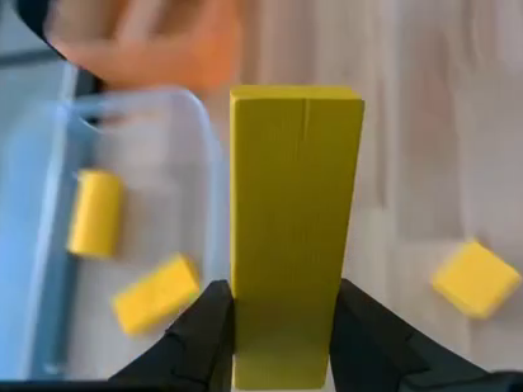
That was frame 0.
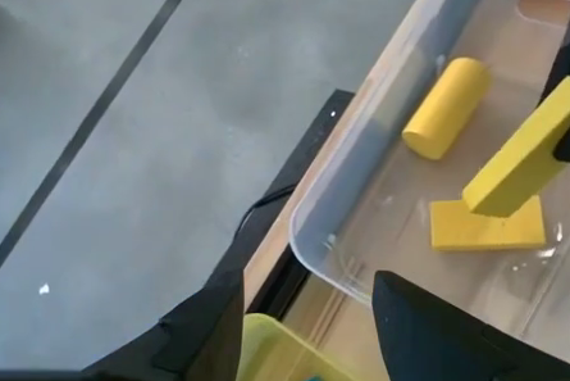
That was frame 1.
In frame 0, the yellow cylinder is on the left.
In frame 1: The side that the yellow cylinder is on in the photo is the right.
